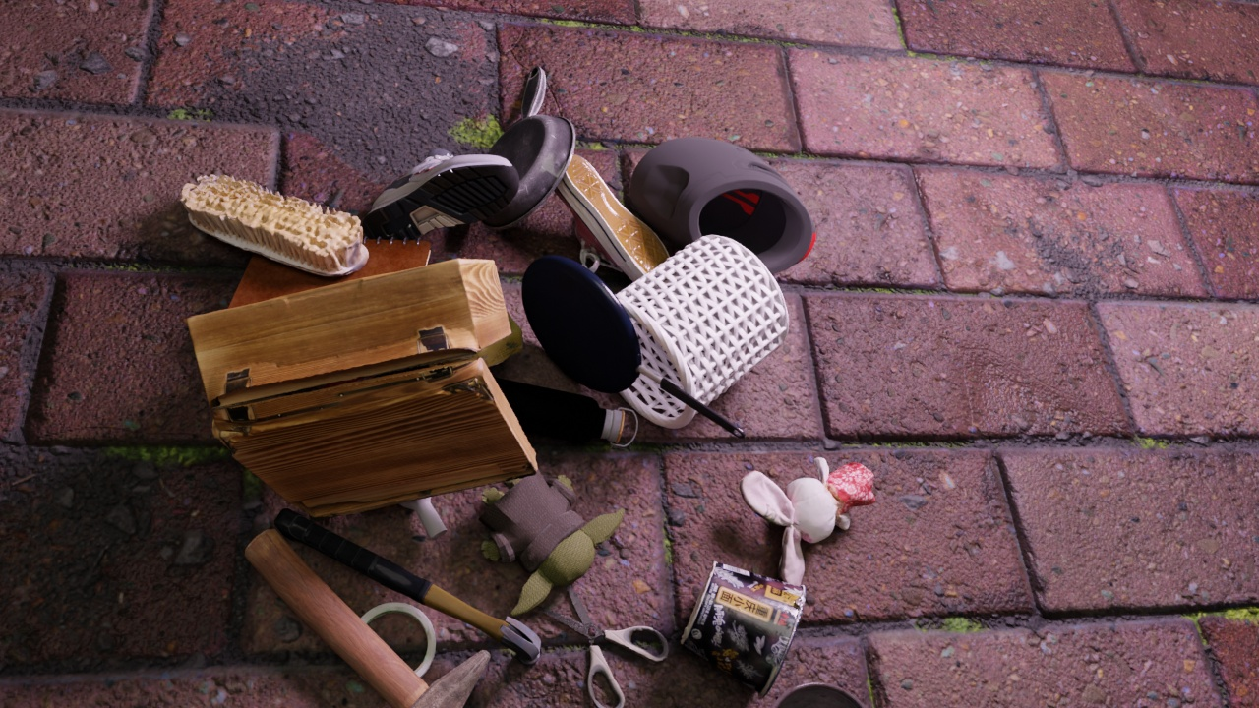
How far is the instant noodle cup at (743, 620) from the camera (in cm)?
105.7
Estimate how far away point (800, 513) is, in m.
1.122
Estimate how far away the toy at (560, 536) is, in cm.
107.8
